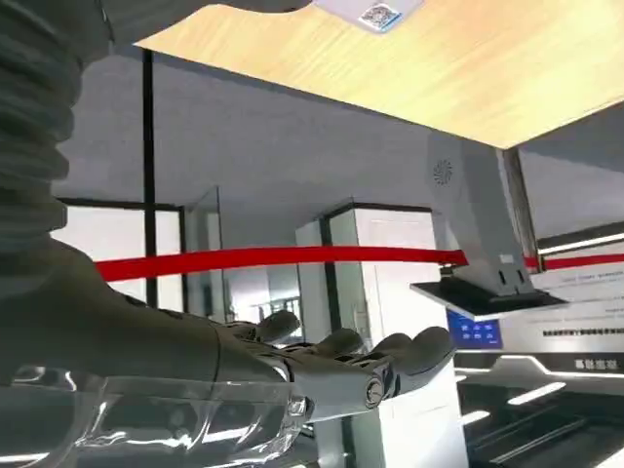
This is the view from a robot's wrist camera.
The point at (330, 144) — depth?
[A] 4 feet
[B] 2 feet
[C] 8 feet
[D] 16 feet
[C]
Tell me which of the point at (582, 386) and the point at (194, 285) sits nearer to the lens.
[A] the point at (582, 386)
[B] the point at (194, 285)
[B]
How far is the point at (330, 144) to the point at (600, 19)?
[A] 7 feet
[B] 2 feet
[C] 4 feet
[A]
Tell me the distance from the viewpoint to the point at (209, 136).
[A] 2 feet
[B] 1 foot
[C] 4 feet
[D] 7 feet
[D]
